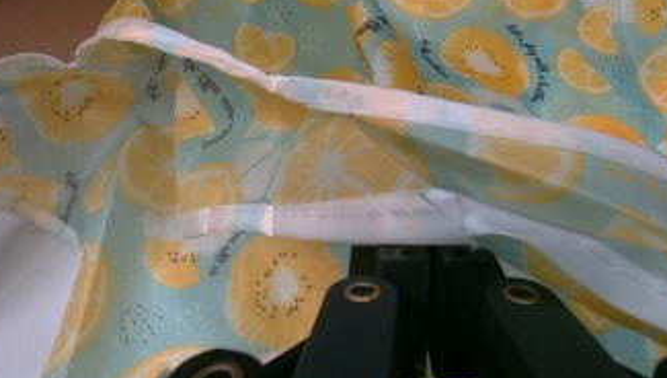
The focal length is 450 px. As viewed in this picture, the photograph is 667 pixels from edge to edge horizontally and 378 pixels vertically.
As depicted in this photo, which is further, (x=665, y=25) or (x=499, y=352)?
(x=665, y=25)

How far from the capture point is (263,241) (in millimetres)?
187

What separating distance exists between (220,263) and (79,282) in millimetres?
59

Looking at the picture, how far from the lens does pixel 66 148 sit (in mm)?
207

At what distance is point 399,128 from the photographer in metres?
0.10

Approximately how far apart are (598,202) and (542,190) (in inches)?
0.46

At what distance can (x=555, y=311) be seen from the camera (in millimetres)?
63

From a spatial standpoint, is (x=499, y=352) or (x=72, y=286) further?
(x=72, y=286)

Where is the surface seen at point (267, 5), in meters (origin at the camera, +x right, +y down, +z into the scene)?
(-0.027, -0.077, 0.189)

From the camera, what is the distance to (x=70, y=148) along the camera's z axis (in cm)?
20.8

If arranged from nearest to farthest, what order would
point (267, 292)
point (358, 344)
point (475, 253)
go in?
point (358, 344), point (475, 253), point (267, 292)

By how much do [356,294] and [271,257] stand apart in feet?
0.37

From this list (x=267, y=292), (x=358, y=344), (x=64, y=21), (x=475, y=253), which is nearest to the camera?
(x=358, y=344)

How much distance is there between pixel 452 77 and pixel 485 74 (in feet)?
0.06

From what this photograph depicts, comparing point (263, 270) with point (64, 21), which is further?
point (64, 21)

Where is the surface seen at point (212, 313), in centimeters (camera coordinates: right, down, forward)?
(-4.6, 4.7, 17.5)

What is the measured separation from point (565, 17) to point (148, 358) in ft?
0.85

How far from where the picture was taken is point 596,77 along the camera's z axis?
212 mm

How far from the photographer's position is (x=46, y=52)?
221 millimetres

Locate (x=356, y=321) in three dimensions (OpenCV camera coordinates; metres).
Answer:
(0.003, 0.019, 0.065)

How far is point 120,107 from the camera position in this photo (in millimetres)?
205

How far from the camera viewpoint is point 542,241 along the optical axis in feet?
0.32
